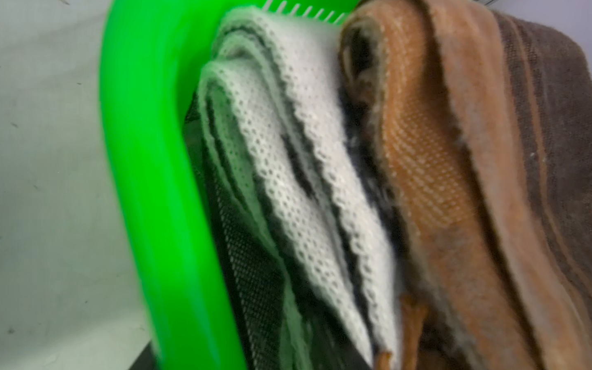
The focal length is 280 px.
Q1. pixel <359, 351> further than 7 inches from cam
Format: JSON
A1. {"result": false}

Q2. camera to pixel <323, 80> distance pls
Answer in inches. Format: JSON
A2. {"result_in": 3.5}

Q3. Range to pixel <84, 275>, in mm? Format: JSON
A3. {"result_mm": 116}

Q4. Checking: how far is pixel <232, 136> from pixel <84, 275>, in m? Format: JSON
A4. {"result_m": 0.098}

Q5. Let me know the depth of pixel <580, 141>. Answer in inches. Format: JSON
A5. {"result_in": 6.3}

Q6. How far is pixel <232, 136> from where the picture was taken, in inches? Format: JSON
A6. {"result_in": 3.4}

